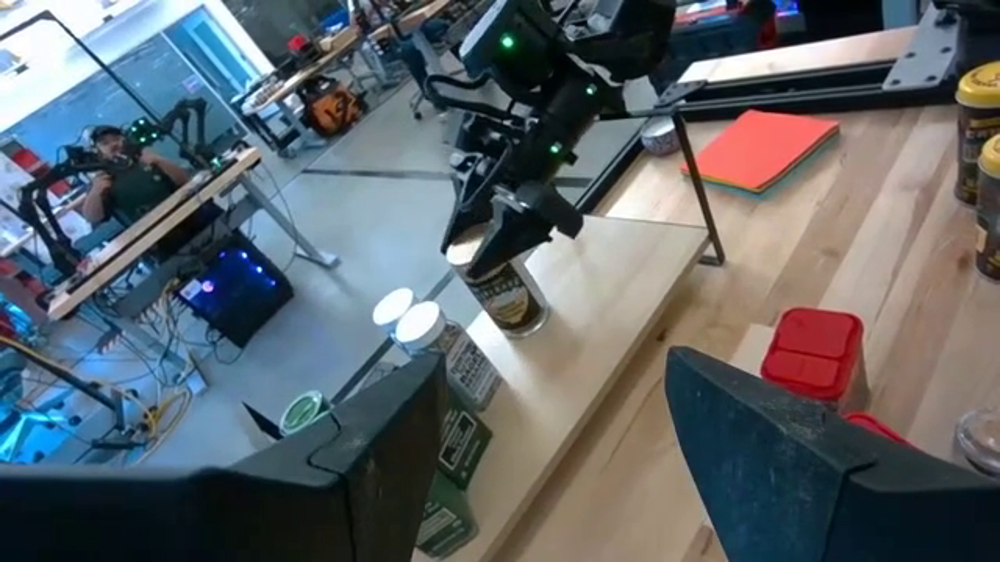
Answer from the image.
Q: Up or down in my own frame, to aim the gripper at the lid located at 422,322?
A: down
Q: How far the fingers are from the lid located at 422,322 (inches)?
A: about 13.0 in
